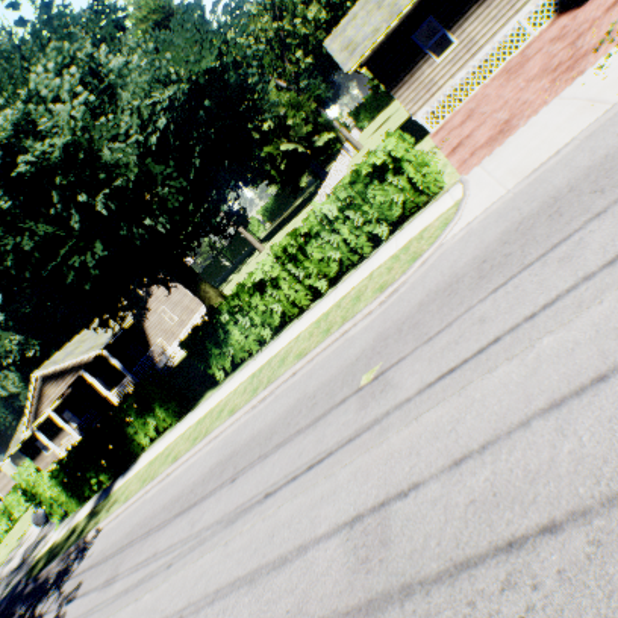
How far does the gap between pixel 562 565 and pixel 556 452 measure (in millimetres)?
998

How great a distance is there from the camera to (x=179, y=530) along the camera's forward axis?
10071 mm

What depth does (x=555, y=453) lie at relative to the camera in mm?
4654

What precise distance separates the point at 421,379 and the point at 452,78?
57.7 ft

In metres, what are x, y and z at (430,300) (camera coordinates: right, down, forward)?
(2.05, -0.20, 8.88)

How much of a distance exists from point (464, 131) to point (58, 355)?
1154 inches

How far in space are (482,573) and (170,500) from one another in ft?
30.9

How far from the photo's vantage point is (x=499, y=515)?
462 cm

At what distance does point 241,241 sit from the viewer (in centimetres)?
7549

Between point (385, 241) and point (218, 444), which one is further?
point (385, 241)

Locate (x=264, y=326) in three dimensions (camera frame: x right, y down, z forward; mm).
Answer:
(-1641, 537, 16876)

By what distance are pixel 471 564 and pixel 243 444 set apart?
7120mm

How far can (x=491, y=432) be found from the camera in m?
5.42

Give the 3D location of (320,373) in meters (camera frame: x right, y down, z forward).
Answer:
(0.16, 1.30, 10.52)

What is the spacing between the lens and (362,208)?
13.9 m

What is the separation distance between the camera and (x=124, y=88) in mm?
13462

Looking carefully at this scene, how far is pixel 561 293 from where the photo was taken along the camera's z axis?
6222 millimetres

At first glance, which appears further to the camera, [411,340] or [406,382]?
[411,340]

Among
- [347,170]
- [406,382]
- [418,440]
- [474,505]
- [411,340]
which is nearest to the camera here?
[474,505]

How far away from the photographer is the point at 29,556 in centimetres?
2211

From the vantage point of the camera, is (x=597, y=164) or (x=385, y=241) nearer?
(x=597, y=164)

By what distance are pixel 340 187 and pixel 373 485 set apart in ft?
29.7

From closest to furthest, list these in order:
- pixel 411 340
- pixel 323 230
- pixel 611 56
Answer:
1. pixel 411 340
2. pixel 611 56
3. pixel 323 230
